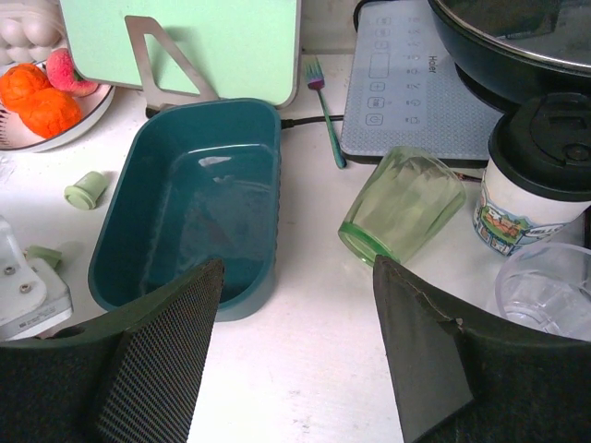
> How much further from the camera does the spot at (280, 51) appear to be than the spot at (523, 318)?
Approximately 7.3 centimetres
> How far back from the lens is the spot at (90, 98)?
Approximately 53.6 centimetres
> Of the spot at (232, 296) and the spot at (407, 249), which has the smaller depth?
The spot at (407, 249)
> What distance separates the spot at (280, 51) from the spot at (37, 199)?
Approximately 35.7 centimetres
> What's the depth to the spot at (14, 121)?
Approximately 53.0 centimetres
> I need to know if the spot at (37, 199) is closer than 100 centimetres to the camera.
Yes
